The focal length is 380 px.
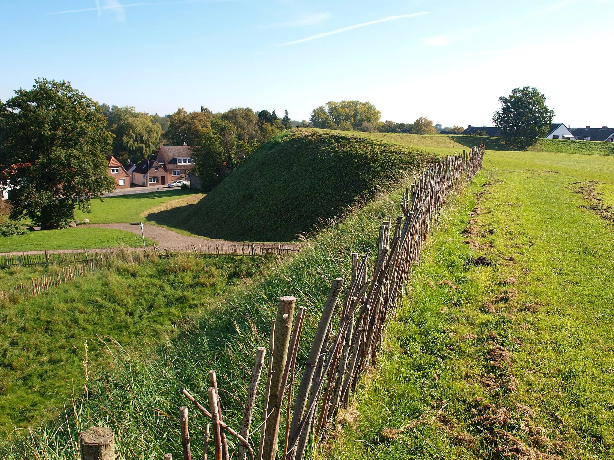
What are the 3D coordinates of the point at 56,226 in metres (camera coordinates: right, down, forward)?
(-20.42, -0.26, 31.34)

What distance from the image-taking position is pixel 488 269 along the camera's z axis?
6.42 metres

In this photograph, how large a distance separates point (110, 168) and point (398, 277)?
217ft

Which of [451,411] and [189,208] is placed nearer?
[451,411]

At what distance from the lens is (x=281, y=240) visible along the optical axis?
21656 mm

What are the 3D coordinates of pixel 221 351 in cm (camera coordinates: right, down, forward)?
(-104, 148, 468)

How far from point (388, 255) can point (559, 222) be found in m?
7.31

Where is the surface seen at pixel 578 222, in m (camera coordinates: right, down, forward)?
(6.36, -0.17, 8.99)

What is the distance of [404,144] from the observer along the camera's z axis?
93.3 feet

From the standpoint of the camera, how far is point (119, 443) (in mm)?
2764

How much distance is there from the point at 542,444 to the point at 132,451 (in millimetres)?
3132

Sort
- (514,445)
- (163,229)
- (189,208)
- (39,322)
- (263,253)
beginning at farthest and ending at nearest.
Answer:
(189,208), (163,229), (263,253), (39,322), (514,445)

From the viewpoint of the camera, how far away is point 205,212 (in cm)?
3167

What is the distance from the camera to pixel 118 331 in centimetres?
1223

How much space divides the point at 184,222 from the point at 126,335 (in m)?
22.0

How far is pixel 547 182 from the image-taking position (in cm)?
1543

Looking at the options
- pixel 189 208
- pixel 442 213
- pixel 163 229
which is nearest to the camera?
pixel 442 213

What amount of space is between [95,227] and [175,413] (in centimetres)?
3147

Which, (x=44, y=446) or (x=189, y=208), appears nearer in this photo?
(x=44, y=446)

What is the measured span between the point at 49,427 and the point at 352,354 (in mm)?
4365

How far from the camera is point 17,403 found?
28.8ft

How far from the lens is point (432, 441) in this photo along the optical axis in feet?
10.1

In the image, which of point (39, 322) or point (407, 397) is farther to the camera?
point (39, 322)
